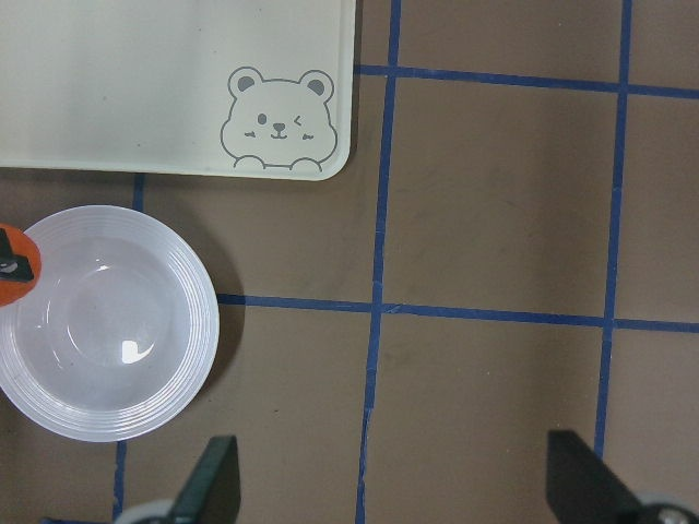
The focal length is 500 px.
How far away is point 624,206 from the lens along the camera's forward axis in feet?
1.707

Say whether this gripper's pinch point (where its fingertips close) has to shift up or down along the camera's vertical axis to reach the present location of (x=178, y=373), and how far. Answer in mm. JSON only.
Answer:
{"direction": "down", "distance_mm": 52}

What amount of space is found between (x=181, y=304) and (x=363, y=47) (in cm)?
31.3

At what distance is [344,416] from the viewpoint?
0.515 m

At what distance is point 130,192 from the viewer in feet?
1.662

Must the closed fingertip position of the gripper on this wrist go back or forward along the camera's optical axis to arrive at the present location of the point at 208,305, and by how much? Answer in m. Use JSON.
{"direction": "forward", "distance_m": 0.325}

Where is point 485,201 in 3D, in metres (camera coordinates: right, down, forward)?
(0.132, -0.058, 0.517)

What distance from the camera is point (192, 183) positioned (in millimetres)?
508

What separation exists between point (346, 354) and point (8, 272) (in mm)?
302

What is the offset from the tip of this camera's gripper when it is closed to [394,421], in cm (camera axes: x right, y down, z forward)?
(2.9, 10.7, 35.7)

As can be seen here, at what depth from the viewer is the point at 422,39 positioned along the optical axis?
512mm

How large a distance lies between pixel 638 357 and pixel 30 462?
631 millimetres

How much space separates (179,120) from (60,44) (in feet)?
0.461

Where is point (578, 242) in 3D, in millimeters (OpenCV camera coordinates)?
(229, -16, 519)

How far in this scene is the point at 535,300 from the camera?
0.519 meters

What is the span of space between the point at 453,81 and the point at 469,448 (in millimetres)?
376

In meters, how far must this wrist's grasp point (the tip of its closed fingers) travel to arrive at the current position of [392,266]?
0.360

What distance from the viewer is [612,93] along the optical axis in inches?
20.41

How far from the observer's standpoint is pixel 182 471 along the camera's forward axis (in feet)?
1.679

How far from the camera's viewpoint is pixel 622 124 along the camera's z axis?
0.519m

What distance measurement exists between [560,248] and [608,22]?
23.8 cm

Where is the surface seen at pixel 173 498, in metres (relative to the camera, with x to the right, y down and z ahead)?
(-0.186, 0.244, 0.512)
